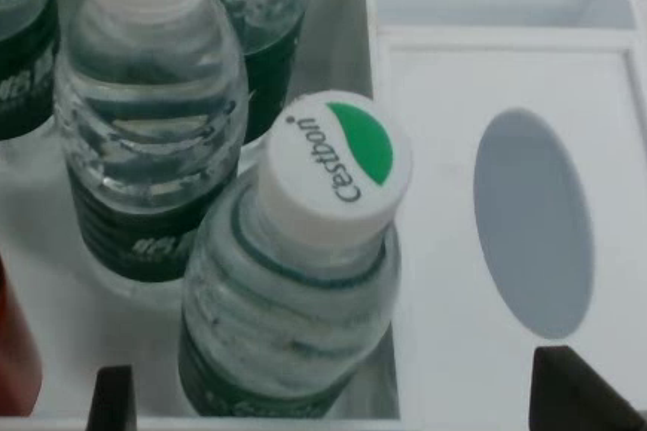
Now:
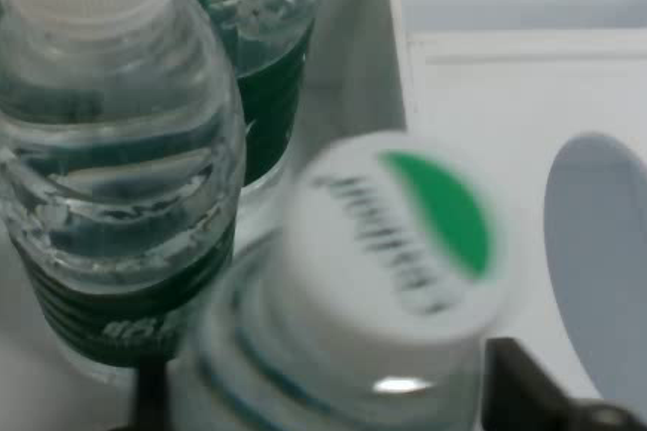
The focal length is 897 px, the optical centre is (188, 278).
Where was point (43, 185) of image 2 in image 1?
[104, 126]
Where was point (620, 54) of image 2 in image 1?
[545, 49]
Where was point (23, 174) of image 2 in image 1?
[89, 118]
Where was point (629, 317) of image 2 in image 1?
[534, 250]
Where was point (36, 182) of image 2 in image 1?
[99, 124]
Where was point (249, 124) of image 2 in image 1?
[251, 91]
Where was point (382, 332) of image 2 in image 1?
[328, 211]
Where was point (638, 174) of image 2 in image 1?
[551, 143]
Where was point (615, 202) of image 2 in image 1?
[531, 164]
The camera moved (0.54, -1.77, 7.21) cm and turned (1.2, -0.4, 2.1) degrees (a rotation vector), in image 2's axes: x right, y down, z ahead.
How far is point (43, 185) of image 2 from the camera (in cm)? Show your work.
Same point in image 1: (104, 126)
Lens distortion: small
Without the rotation = (104, 126) rotated by (-1.2, 0.4, -2.1) degrees = (105, 148)
Shift in x = 105 - 43 = 62 px
Pixels from centre = 105 - 188 = -83 px
Depth = (focal length * move right - pixels from centre * move ahead) / shift = (897 * 0.54 - (-83) * 7.21) / 62 = (484.38 - (-598.43)) / 62 = 1082.81 / 62 = 17.5 cm
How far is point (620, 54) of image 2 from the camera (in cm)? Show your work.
Same point in image 1: (545, 49)
Lens distortion: small
Without the rotation = (545, 49) rotated by (-1.2, 0.4, -2.1) degrees = (542, 55)
Shift in x = 542 - 620 = -78 px
Pixels from centre = 542 - 188 = 354 px
Depth = (focal length * move right - pixels from centre * move ahead) / shift = (897 * 0.54 - 354 * 7.21) / (-78) = (484.38 - 2552.34) / (-78) = -2067.96 / (-78) = 26.5 cm
